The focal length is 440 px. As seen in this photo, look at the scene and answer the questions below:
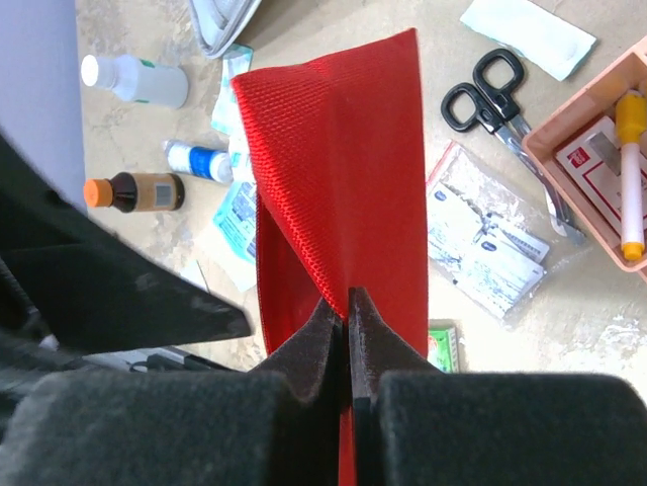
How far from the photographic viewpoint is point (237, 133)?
0.462 metres

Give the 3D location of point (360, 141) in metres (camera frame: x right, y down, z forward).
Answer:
(0.011, -0.030, 0.130)

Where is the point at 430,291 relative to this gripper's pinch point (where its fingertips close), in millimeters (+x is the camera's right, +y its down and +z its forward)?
(80, 22, 205)

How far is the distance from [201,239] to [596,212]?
40.5 centimetres

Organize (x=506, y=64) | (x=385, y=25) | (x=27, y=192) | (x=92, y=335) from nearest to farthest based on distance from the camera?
(x=27, y=192) < (x=92, y=335) < (x=506, y=64) < (x=385, y=25)

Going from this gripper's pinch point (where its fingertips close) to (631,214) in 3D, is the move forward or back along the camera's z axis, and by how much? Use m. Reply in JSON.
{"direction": "forward", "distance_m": 0.063}

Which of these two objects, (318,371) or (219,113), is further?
(219,113)

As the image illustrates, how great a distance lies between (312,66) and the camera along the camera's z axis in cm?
11.8

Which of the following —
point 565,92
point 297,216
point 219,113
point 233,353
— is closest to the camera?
point 297,216

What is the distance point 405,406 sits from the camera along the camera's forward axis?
3.2 cm

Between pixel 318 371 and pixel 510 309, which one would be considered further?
pixel 510 309

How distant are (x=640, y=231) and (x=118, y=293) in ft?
0.772

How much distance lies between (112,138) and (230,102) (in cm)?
23.9

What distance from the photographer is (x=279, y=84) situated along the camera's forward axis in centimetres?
10.4

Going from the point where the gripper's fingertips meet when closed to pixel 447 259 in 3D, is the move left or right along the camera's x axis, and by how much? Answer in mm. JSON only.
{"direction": "right", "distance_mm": 89}

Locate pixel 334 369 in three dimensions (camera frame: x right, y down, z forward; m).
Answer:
(0.002, 0.024, 0.084)

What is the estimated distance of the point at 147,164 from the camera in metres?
0.568

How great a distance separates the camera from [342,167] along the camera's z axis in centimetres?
12.1

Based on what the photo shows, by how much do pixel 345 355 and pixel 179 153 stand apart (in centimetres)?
43.0

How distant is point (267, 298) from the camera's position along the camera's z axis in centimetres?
16.2

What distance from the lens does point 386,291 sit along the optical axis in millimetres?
154

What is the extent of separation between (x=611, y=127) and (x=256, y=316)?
36.4cm

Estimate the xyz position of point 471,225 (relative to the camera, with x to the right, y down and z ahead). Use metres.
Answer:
(0.110, -0.013, 0.321)

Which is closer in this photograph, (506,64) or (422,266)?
(422,266)

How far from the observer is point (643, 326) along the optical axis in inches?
10.52

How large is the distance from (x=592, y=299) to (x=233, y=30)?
0.376m

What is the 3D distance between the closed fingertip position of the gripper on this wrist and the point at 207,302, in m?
0.050
